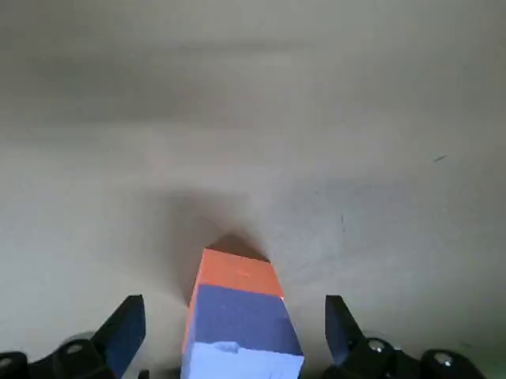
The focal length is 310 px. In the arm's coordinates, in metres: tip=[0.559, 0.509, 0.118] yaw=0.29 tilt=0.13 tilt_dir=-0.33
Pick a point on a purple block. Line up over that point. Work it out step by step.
Purple block: pixel (241, 331)
Spot straight below the gripper: (230, 229)
Error right in the picture ≈ 0.003 m
Error up in the picture ≈ -0.020 m
Picture right, in the arm's axes = (cos(yaw), sin(yaw)) = (cos(0.29), sin(0.29)) = (0.958, 0.286)
Picture up, in the arm's axes = (-sin(yaw), cos(yaw)) = (-0.286, 0.958)
Move = error right × picture right + error up × picture up = 0.003 × (0.958, 0.286) + (-0.020) × (-0.286, 0.958) = (0.009, -0.018) m
New position = tip + move = (0.559, 0.509) + (0.009, -0.018) = (0.568, 0.491) m
Length of the move = √(0.009² + (-0.018)²) = 0.02012 m
Lined up already (within 0.02 m)? 0.02012 ≥ 0.02, so no
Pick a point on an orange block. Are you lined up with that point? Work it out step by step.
Orange block: pixel (237, 272)
Spot straight below the gripper: (230, 229)
Error right in the picture ≈ 0.004 m
Error up in the picture ≈ -0.022 m
Picture right, in the arm's axes = (cos(yaw), sin(yaw)) = (cos(0.29), sin(0.29)) = (0.958, 0.286)
Picture up, in the arm's axes = (-sin(yaw), cos(yaw)) = (-0.286, 0.958)
Move = error right × picture right + error up × picture up = 0.004 × (0.958, 0.286) + (-0.022) × (-0.286, 0.958) = (0.010, -0.020) m
New position = tip + move = (0.559, 0.509) + (0.010, -0.020) = (0.569, 0.489) m
Length of the move = √(0.010² + (-0.020)²) = 0.022 m
Lined up (within 0.02 m)? 0.022 ≥ 0.02, so no
